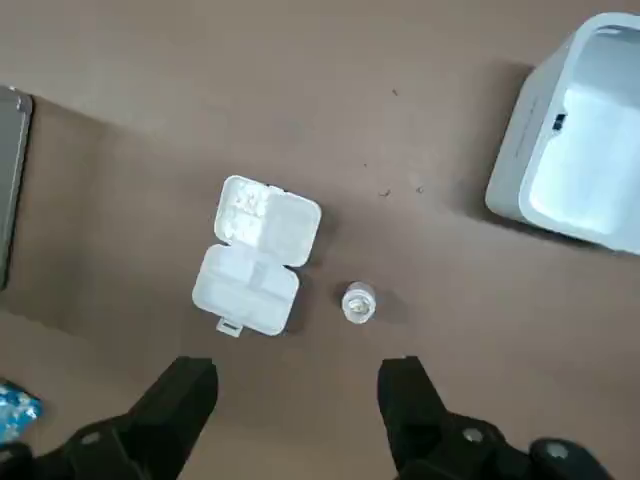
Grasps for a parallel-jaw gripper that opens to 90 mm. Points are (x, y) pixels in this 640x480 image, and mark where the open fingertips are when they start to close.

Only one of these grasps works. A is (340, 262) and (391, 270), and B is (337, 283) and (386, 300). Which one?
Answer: B

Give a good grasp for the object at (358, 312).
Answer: [[334, 295], [384, 305]]

